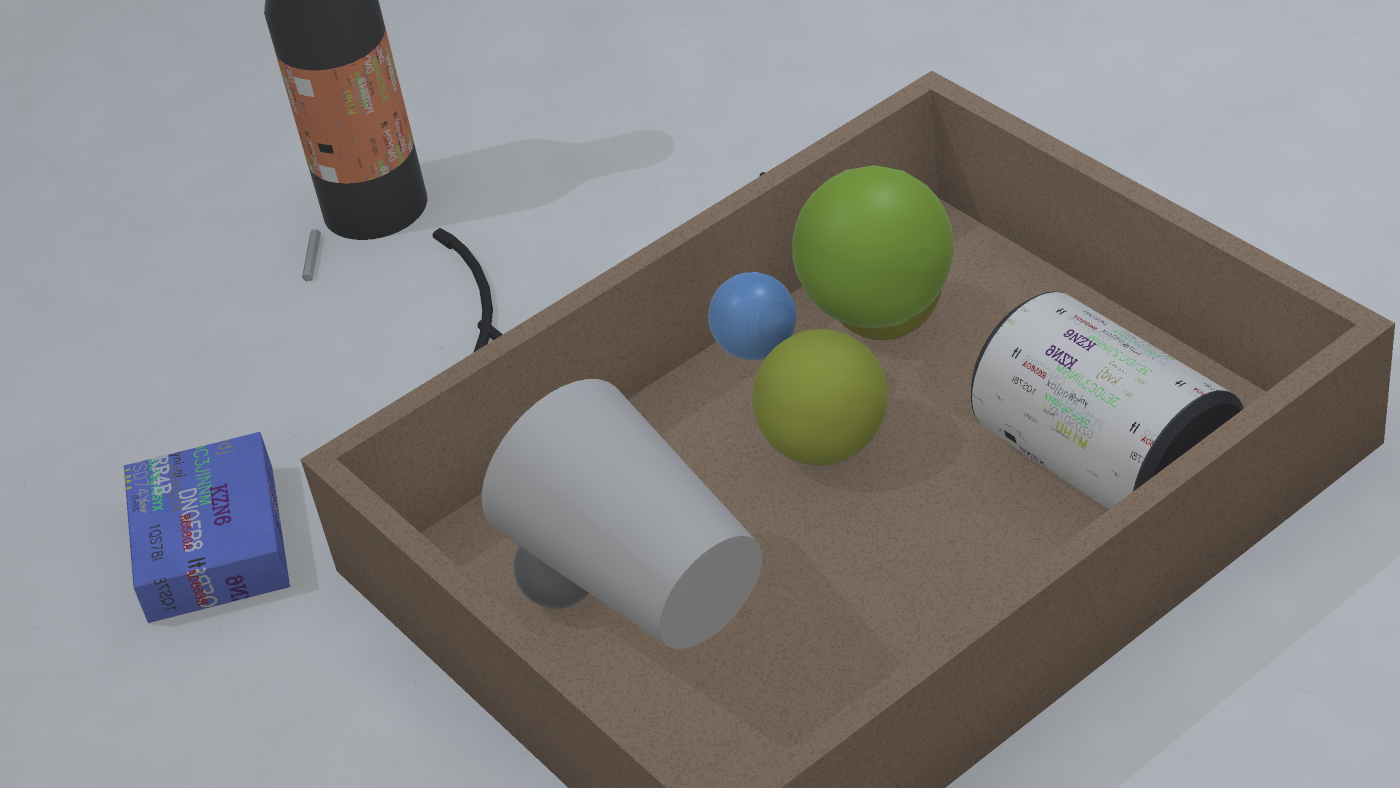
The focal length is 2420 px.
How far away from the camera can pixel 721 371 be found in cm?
122.6

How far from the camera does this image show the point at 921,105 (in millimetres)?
1261

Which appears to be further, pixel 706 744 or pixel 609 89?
pixel 609 89

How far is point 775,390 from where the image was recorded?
3.712 ft

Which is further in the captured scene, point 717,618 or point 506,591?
point 506,591

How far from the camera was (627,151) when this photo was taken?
4.524ft

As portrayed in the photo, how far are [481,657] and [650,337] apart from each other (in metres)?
0.227

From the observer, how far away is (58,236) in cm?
138.5

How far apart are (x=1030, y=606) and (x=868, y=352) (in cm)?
19.2

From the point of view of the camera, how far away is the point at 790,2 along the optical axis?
147.1 centimetres

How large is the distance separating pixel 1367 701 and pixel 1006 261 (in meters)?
0.333

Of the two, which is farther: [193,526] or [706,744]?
[193,526]

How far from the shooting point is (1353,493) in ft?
3.659

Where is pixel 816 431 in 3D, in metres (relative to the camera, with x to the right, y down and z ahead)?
(0.054, 0.017, 1.127)

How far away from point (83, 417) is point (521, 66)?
355 millimetres

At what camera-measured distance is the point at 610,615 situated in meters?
1.112

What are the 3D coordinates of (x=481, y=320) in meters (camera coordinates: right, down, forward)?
(-0.115, -0.039, 1.275)
